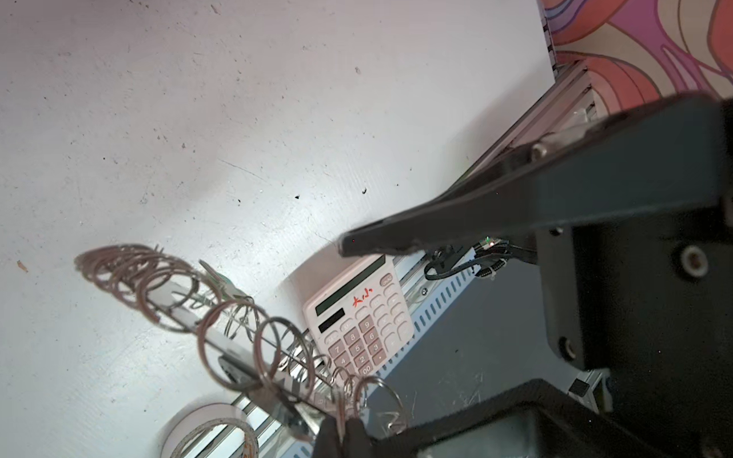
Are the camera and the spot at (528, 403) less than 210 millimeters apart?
Yes
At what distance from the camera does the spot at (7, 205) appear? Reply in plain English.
I'd estimate 263 millimeters.
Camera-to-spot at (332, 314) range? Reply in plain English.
410 millimeters from the camera.
